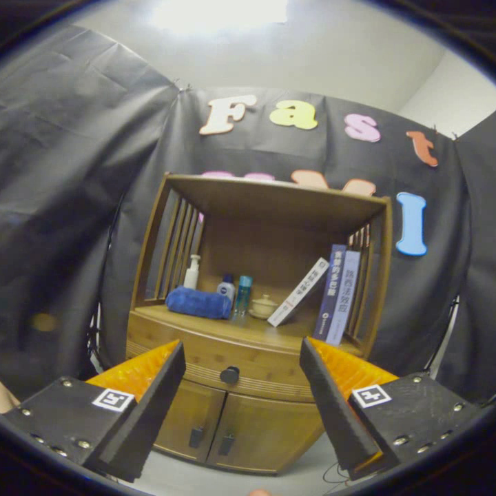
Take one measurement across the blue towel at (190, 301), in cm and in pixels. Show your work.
Actual size: about 17.0 cm
Edges: (166, 297), (230, 308)
Size in pixels = sqrt((230 - 166)^2 + (308 - 297)^2) = 65 px
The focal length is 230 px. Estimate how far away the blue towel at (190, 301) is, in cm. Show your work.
Depth = focal length * actual size / size in pixels = 230 * 17.0 / 65 = 60.2 cm
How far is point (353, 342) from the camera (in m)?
0.464
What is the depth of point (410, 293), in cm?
71.1
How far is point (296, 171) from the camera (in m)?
0.858
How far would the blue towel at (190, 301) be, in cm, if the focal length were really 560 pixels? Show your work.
Depth = focal length * actual size / size in pixels = 560 * 17.0 / 65 = 146.5 cm
